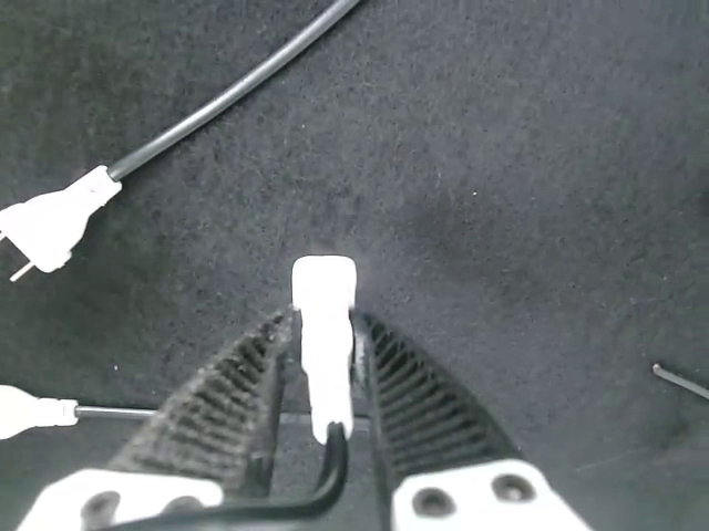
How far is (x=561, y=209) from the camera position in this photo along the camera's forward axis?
17.4 cm

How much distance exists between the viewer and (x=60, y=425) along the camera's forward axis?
194 millimetres

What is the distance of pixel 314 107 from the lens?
0.163m

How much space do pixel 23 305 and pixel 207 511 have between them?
0.487 feet

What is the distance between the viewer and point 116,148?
16.6 centimetres

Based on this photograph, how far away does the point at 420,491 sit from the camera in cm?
7.6

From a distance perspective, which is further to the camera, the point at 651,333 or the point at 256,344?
the point at 651,333

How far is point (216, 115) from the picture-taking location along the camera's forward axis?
164mm

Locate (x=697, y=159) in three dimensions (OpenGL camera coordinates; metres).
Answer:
(0.118, 0.033, -0.170)

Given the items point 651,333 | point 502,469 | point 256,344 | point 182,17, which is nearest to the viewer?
point 502,469

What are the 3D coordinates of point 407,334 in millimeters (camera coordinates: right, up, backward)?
(22, -29, -188)

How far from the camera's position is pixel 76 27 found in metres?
0.154

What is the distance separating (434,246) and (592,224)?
0.055 meters

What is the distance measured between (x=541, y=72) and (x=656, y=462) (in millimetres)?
164

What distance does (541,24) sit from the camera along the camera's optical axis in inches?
6.16

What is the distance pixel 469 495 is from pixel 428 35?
0.133 m

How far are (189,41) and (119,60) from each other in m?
0.023

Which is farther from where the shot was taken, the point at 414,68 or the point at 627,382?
the point at 627,382

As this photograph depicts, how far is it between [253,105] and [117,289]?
8.2 centimetres

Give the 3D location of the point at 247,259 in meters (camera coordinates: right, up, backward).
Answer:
(-0.036, 0.000, -0.178)

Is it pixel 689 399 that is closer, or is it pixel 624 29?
pixel 624 29

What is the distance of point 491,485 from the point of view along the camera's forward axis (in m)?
0.078

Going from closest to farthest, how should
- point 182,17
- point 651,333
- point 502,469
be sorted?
1. point 502,469
2. point 182,17
3. point 651,333
